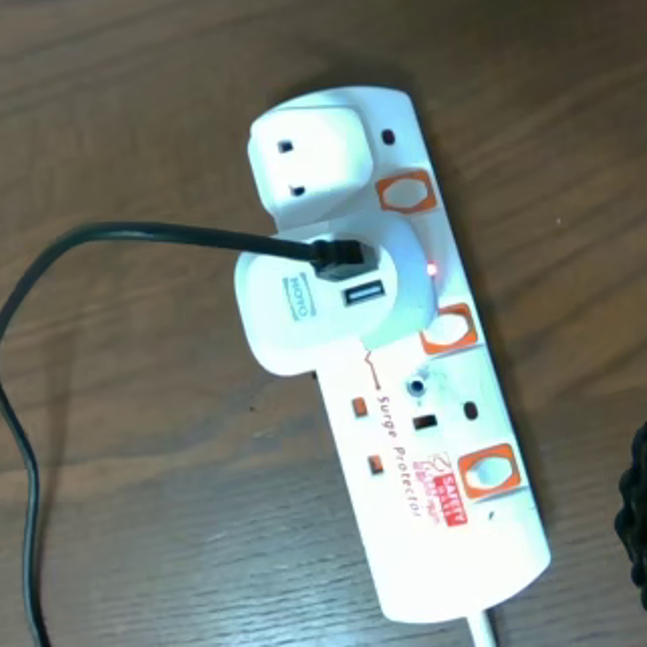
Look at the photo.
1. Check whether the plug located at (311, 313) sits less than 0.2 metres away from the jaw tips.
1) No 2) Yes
2
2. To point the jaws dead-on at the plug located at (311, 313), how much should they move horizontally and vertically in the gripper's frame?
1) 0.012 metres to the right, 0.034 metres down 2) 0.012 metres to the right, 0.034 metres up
1
